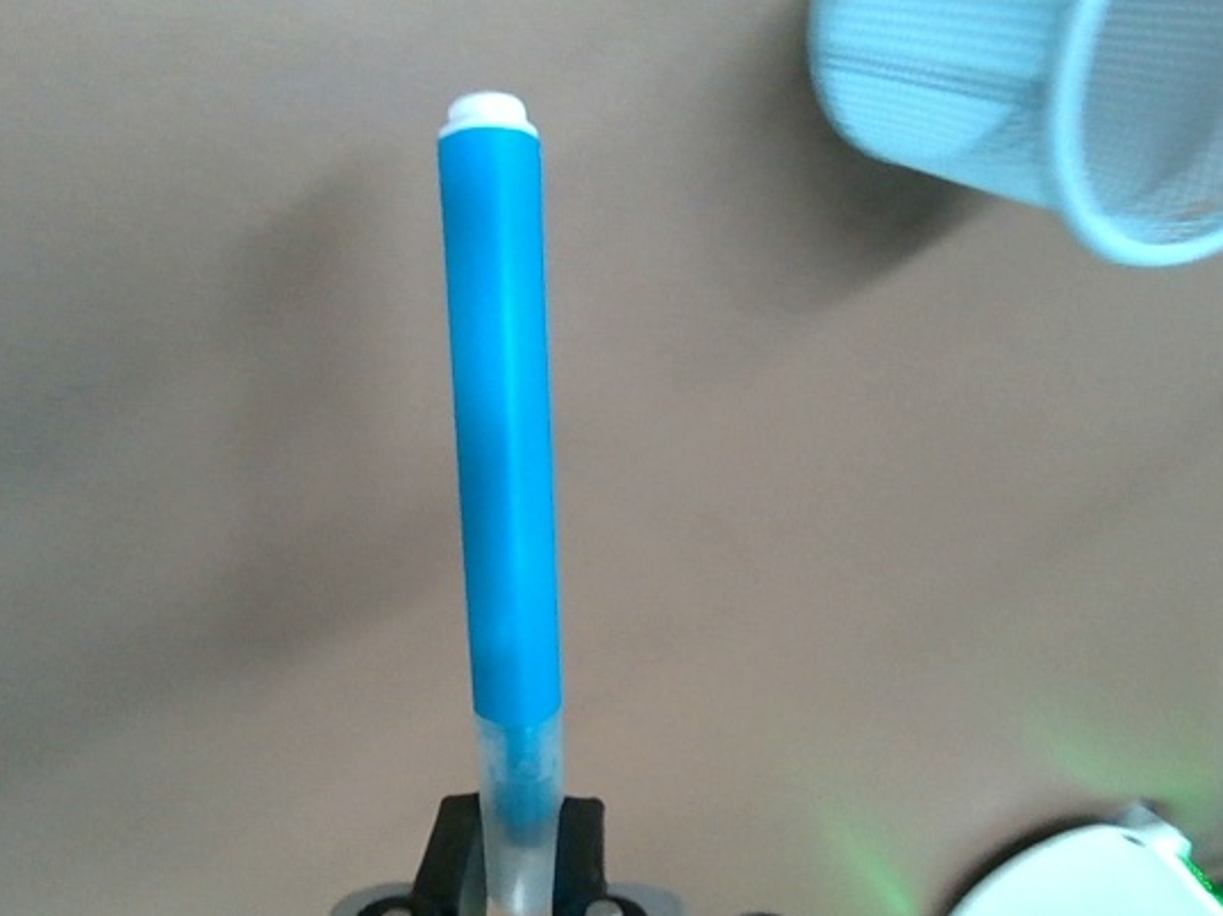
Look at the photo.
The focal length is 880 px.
(1) I need the width of the marker. Answer in centimeters.
Solution: 1.4cm
(2) What would the marker measure tip to tip, in centimeters?
Solution: 13.0cm
(3) How far does the camera sit from the pale blue cup, in centimeters?
Solution: 16.6cm
